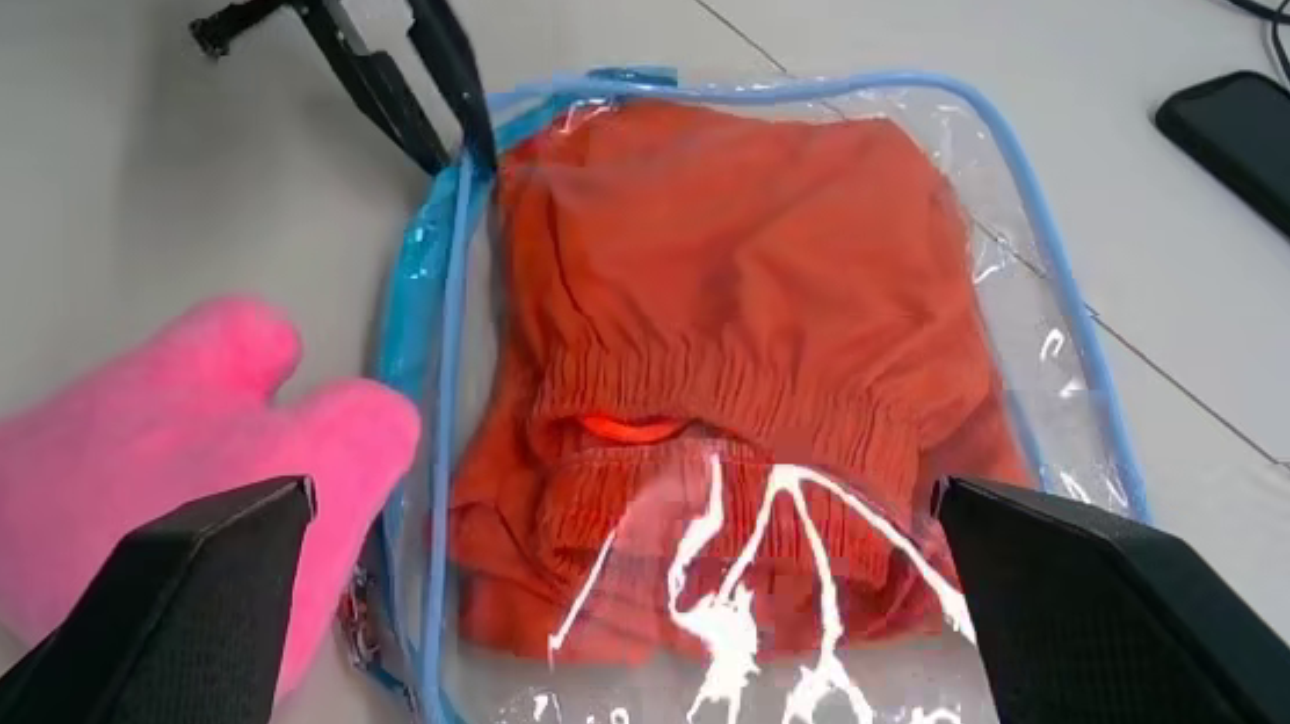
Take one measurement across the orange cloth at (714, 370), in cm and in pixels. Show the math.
Physical size ~ 14.7 cm
Opposite edges: (491, 401), (983, 335)
Size in the image = sqrt((983 - 491)**2 + (401 - 335)**2) = 496 px
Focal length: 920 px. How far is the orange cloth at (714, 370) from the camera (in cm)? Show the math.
Depth = focal length * physical size / size in the image = 920 * 14.7 / 496 = 27.3 cm
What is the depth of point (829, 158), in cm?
31.3
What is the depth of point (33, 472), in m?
0.20
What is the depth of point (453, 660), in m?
0.23
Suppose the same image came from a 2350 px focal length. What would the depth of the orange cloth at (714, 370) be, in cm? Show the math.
Depth = focal length * physical size / size in the image = 2350 * 14.7 / 496 = 69.6 cm
